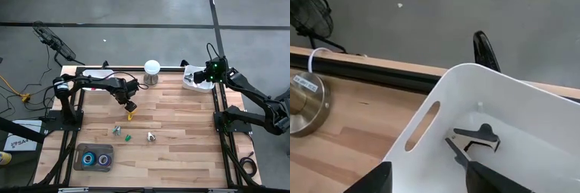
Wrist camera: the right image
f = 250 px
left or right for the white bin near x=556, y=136 right
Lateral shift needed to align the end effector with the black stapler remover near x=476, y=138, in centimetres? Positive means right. +5.8
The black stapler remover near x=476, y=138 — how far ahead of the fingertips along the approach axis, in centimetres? 13.6
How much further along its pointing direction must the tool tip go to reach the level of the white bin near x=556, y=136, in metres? 0.115
